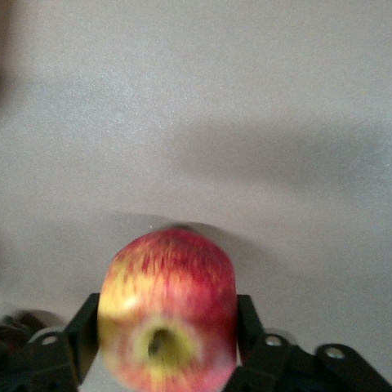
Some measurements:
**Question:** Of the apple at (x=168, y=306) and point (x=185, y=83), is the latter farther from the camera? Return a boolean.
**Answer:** True

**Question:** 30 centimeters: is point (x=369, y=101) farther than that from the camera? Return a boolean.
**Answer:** False

